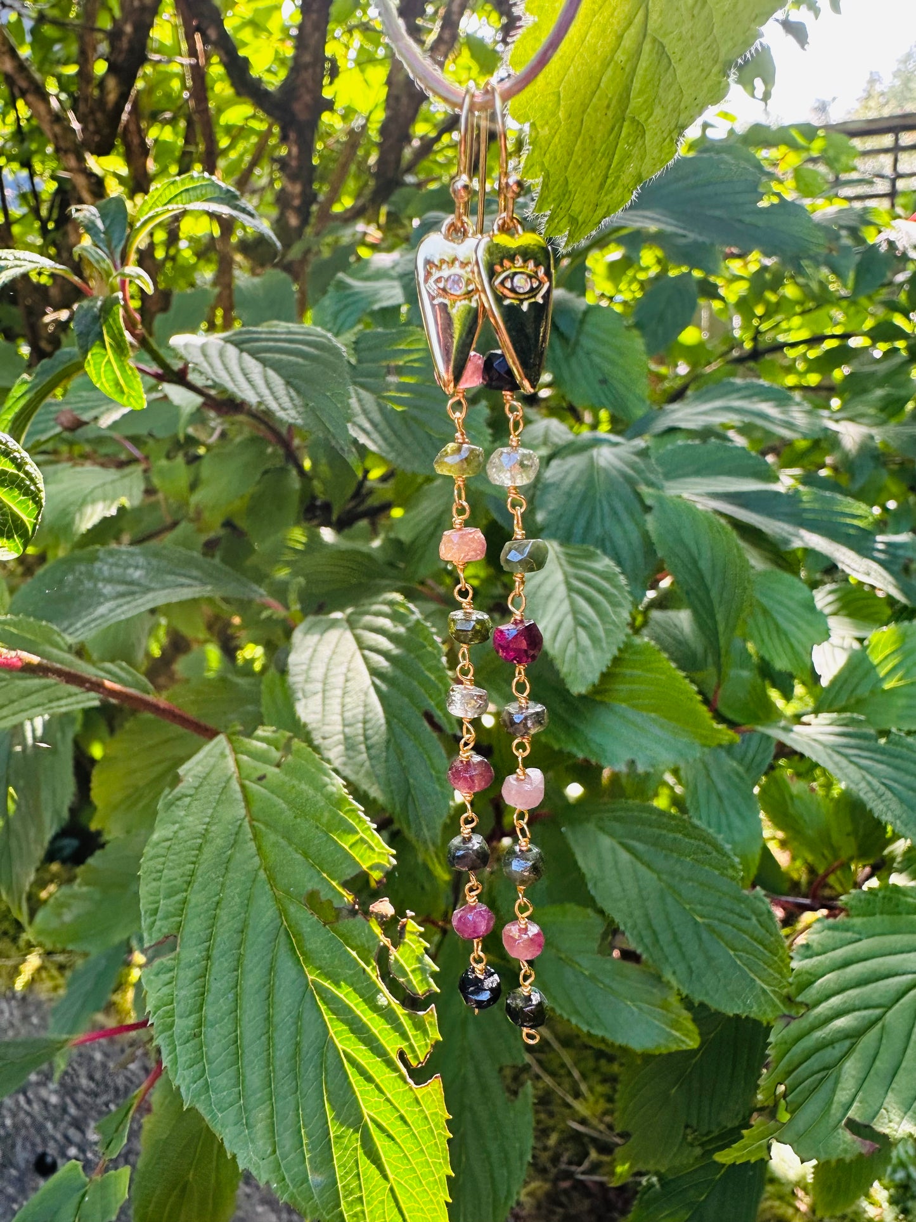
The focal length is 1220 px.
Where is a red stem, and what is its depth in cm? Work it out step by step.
Pixel: (109, 1033)
Edge pixels: (70, 1044), (148, 1021)
Span in the image = sqrt((148 - 70)^2 + (1044 - 1021)^2) = 81 px
Actual span: about 1.1 cm
Distance = focal length * actual span / span in the image = 1220 * 1.1 / 81 = 16.6 cm
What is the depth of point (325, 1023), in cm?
13.3
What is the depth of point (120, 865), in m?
0.205
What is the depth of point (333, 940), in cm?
13.7
